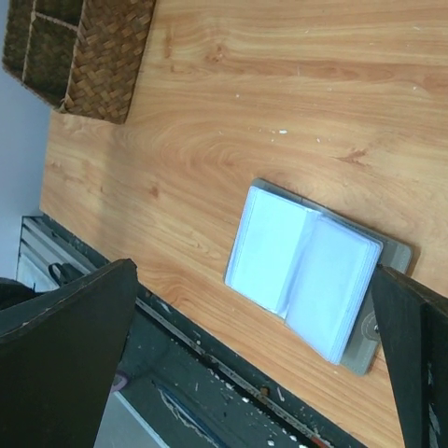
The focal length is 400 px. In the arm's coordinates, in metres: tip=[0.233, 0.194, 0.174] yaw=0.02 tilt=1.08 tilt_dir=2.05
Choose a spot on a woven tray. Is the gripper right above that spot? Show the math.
Woven tray: at (98, 50)
Going straight down, the gripper lands at: (414, 253)
Offset right in the image: about -0.333 m
Offset up in the image: about 0.225 m
Image right, in the arm's axes = (cos(yaw), sin(yaw)) = (cos(0.02), sin(0.02)) = (1.000, 0.020)
Image up, in the arm's axes = (-sin(yaw), cos(yaw)) = (-0.020, 1.000)
Move = offset right * image right + offset up * image up = -0.333 * (1.000, 0.020) + 0.225 * (-0.020, 1.000) = (-0.338, 0.218) m
Goal = tip + move = (0.233, 0.194) + (-0.338, 0.218) = (-0.105, 0.412) m
Distance to move = sqrt((-0.338)^2 + 0.218^2) = 0.402 m
Lined up (within 0.02 m)? 0.402 >= 0.02, so no
